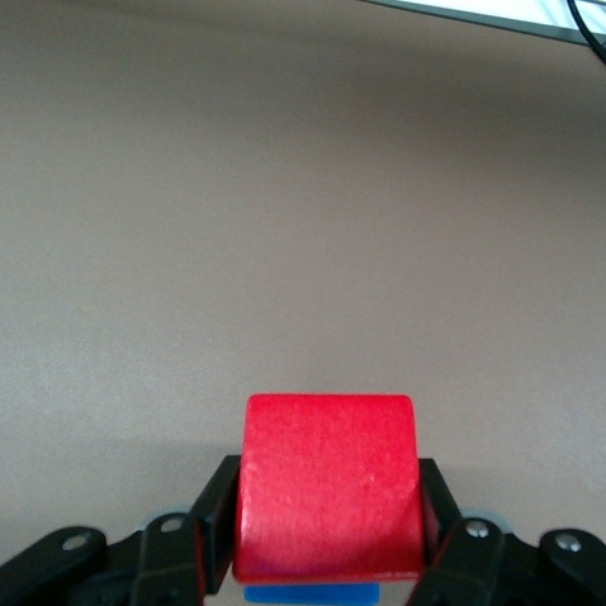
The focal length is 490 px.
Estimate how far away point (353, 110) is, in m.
0.307
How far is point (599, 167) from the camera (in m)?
0.312
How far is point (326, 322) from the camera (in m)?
0.260
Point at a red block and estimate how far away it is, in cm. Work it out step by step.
Position in the image: (328, 503)
Edges: (328, 396), (328, 582)
Apparent size = 582 - 396 = 186 px
Actual size ≈ 4.9 cm
Distance from the camera = focal length × actual size / apparent size = 490 × 4.9 / 186 = 12.9 cm
